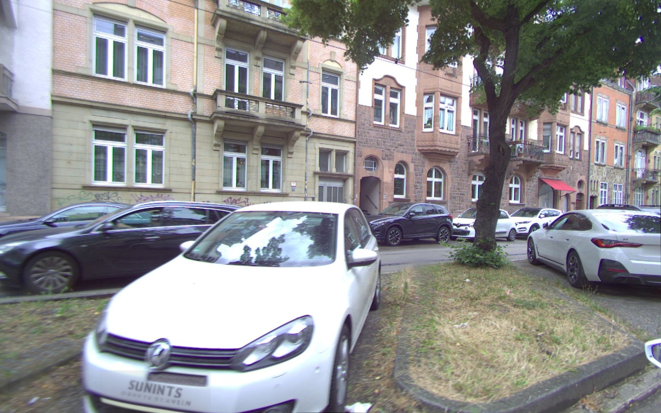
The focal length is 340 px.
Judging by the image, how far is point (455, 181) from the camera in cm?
2104

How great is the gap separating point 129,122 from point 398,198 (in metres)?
13.0

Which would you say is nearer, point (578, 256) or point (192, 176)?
point (578, 256)

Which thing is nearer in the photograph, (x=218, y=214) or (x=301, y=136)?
(x=218, y=214)

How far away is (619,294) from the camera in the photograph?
5.68m

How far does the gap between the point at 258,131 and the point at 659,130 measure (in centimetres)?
4495

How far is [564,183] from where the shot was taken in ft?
85.2

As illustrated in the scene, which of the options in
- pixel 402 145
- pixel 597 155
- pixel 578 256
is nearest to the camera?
pixel 578 256

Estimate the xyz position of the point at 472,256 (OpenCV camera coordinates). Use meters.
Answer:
(3.01, 0.99, 7.32)

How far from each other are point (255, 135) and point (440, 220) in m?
8.49

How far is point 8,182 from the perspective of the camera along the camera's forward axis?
1065 cm

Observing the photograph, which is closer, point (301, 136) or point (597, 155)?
point (301, 136)

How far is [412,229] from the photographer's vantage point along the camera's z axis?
13.4 metres

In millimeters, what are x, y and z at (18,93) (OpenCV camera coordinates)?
(-9879, -3482, 10654)

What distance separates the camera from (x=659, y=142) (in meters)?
36.7

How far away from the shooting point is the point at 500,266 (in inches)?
280

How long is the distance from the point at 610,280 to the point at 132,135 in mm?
14715

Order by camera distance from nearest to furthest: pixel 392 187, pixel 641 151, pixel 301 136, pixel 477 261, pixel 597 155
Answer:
1. pixel 477 261
2. pixel 301 136
3. pixel 392 187
4. pixel 597 155
5. pixel 641 151

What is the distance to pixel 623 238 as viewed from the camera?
220 inches

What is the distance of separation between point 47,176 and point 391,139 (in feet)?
48.2

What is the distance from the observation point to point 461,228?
1520 cm

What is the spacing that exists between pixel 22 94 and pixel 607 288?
16053mm

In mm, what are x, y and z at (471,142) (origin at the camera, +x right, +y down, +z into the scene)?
(9862, -4562, 24131)
